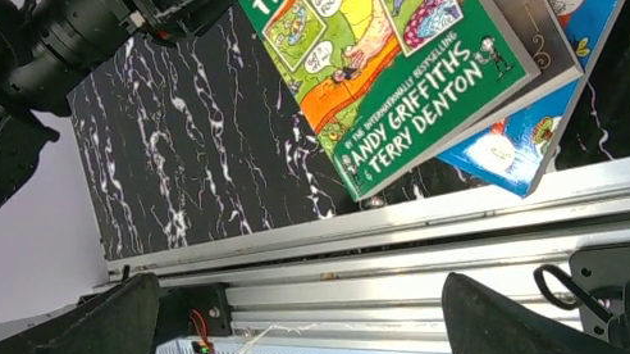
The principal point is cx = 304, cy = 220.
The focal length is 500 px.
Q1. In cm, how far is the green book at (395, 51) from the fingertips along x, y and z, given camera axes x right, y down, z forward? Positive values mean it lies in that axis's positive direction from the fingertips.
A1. (5.2, -11.4, 13.2)

